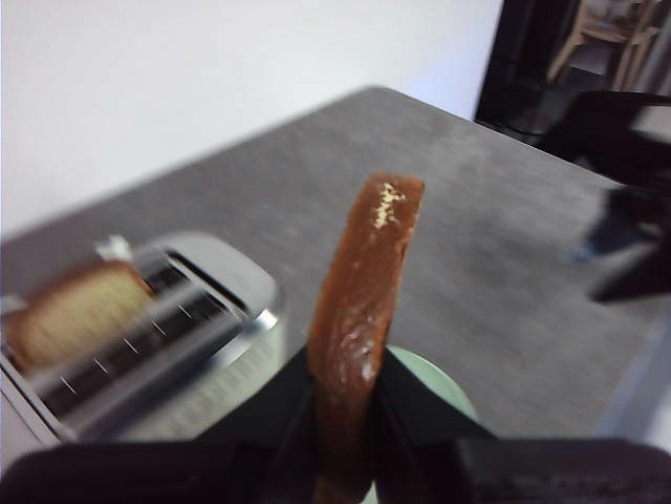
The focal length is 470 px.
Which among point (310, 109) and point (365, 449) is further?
point (310, 109)

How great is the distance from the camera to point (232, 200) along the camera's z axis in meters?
0.813

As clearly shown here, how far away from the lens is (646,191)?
1.261 ft

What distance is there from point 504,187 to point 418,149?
0.627 feet

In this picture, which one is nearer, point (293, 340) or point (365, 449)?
point (365, 449)

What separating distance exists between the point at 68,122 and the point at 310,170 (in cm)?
39.4

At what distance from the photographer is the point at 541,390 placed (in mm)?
574

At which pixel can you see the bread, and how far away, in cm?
[367,278], 9.8 cm

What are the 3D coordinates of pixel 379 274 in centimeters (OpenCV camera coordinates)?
(0.7, 0.5, 9.8)

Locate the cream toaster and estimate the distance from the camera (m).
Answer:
(204, 315), 0.393 m

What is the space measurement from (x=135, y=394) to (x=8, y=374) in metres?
0.096

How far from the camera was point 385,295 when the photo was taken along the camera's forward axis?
0.319ft

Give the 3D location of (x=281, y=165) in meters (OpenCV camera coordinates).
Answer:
(-0.117, -0.165, 0.902)

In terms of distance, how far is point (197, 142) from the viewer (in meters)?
0.886

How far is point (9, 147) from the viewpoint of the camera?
645mm

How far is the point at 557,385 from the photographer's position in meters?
0.579

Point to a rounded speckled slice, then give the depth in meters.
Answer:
(73, 315), 0.359 meters

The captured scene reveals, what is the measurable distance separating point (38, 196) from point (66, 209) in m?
0.049

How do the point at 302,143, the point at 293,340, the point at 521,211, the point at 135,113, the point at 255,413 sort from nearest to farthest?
1. the point at 255,413
2. the point at 293,340
3. the point at 135,113
4. the point at 521,211
5. the point at 302,143

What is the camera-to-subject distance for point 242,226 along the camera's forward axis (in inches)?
30.01
